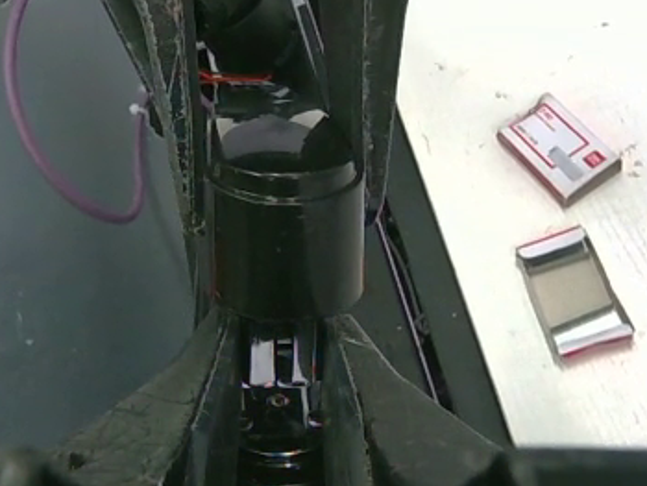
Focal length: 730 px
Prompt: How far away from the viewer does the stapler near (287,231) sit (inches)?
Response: 4.6

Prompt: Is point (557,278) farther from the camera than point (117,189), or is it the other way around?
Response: point (117,189)

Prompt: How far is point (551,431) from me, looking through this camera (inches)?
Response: 14.8

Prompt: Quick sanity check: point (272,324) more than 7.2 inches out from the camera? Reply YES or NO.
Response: NO.

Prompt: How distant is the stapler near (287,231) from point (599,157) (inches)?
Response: 13.7

